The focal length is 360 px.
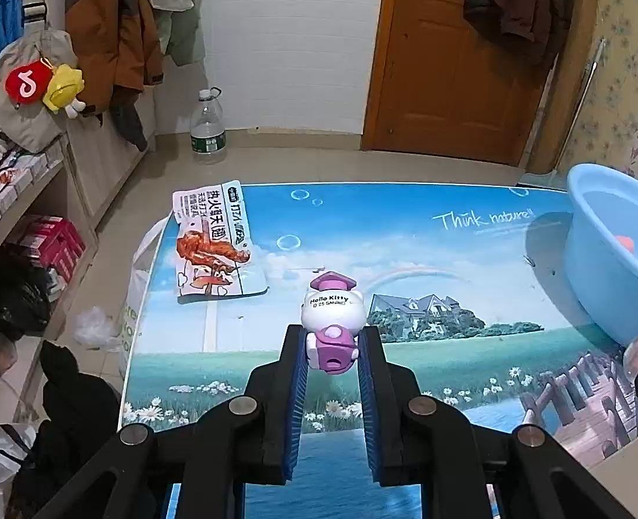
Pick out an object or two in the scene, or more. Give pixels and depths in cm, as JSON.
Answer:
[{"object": "table", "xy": [451, 258], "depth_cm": 32.1}, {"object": "snack packet", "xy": [212, 249], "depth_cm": 29.8}]

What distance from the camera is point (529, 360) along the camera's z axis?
23.5 centimetres

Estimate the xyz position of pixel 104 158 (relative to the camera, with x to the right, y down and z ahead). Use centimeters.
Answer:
(-74.0, -33.6, 103.9)

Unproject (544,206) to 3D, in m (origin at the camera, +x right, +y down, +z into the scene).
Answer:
(0.304, -0.070, 0.413)

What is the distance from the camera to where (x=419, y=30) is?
1249 millimetres

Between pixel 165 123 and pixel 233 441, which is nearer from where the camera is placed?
pixel 233 441

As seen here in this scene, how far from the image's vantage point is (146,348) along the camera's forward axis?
0.749 ft

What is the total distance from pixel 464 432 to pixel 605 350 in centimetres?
28.6

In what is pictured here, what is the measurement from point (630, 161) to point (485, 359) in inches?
56.29

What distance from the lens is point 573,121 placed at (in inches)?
46.64

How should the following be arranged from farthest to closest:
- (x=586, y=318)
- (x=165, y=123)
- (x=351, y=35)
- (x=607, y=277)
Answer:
(x=165, y=123)
(x=351, y=35)
(x=586, y=318)
(x=607, y=277)

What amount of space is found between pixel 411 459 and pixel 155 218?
130.6 cm

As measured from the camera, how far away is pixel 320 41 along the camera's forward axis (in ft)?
4.27

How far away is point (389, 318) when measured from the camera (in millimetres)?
264

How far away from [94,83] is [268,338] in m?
0.89

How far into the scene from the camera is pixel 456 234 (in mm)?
349

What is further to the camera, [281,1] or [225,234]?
[281,1]

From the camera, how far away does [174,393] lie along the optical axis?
0.21 meters
